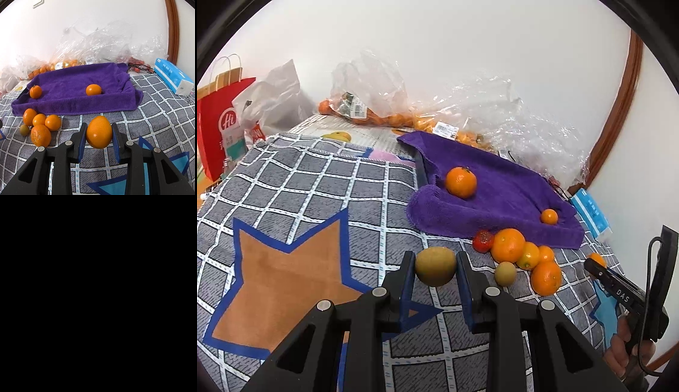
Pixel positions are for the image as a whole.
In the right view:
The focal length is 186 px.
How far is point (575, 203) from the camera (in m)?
0.439
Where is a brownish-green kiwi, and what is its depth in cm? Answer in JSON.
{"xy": [436, 266], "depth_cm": 10.6}
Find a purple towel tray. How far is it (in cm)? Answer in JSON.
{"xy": [501, 199], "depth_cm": 29.8}
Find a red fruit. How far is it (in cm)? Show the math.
Position in the image: (483, 241)
Endpoints: (478, 252), (487, 231)
Size in the image = √((487 - 478)² + (252 - 231)²) = 23 px
Real size ≈ 2.4 cm
Depth = focal length × real size / size in the image = 186 × 2.4 / 23 = 19.4 cm
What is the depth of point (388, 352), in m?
0.090
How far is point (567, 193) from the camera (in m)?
0.608
